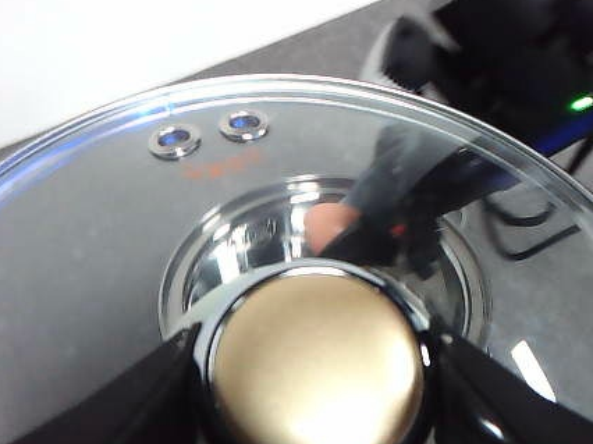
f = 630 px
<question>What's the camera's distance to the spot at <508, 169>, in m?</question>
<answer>0.195</answer>
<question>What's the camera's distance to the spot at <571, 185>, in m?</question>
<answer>0.187</answer>
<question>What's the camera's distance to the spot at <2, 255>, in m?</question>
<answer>0.176</answer>
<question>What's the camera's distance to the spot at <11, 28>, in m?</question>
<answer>0.715</answer>
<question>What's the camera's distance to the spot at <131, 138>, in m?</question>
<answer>0.193</answer>
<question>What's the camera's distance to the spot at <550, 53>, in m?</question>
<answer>0.316</answer>
